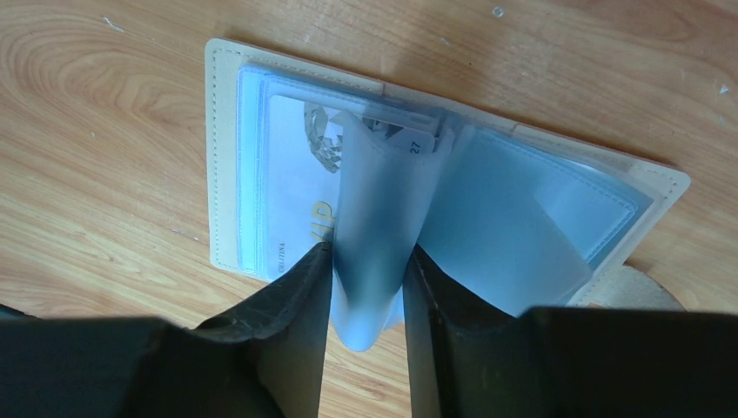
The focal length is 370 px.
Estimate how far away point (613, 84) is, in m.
0.111
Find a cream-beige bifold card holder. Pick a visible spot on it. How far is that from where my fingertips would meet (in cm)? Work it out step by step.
Where the fingertips would meet: at (350, 252), depth ≈ 14.9 cm
Cream-beige bifold card holder: at (359, 163), depth ≈ 11.6 cm
Ahead = object depth - fingertip depth = 11.6 - 14.9 = -3.3 cm
Right of the fingertips ≈ 0.4 cm
Down from the fingertips ≈ -3.1 cm
Straight-line distance = √(ahead² + right² + down²) = √((-3.3)² + 0.4² + (-3.1)²) = 4.5 cm
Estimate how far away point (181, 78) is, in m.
0.132
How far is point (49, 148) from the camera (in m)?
0.159
